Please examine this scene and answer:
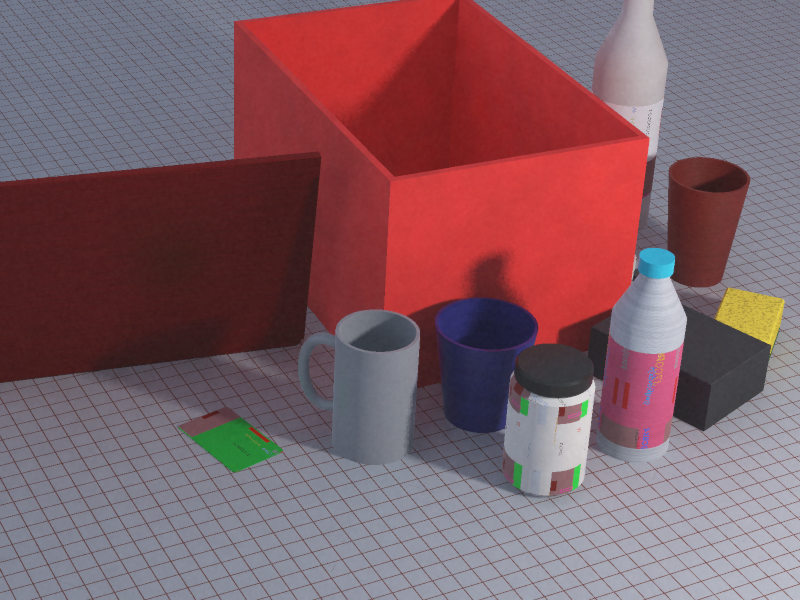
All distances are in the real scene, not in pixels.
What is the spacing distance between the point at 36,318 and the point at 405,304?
12.92 inches

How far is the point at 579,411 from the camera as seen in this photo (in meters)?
1.51

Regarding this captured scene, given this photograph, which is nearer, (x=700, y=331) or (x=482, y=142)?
(x=700, y=331)

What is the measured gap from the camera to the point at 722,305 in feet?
5.83

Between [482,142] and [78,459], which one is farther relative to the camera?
[482,142]

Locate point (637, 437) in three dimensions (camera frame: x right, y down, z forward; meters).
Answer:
(0.206, 0.120, 1.593)

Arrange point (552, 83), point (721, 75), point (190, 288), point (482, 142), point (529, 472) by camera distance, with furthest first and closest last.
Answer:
1. point (721, 75)
2. point (482, 142)
3. point (552, 83)
4. point (190, 288)
5. point (529, 472)

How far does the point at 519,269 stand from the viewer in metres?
1.68

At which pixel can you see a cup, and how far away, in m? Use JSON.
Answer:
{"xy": [703, 217], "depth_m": 1.829}

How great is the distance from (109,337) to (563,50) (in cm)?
95.0

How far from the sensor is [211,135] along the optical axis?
2.13 metres

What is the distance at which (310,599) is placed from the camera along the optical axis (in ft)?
4.68

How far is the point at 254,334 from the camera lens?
171.9 cm

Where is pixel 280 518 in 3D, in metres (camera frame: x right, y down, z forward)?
(-0.099, 0.181, 1.515)

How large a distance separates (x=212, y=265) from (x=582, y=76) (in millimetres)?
834

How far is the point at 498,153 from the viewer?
1.94m

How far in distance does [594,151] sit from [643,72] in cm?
26.2

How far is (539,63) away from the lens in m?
1.82
